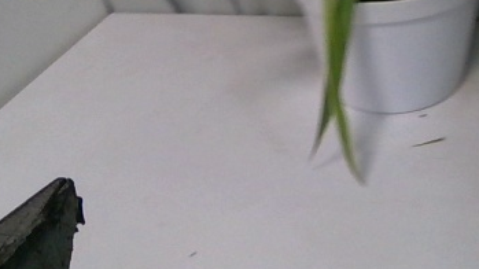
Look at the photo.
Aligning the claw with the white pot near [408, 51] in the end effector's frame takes 5 inches to the right and 5 inches down.
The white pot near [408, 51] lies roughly 16 inches from the fingertips.
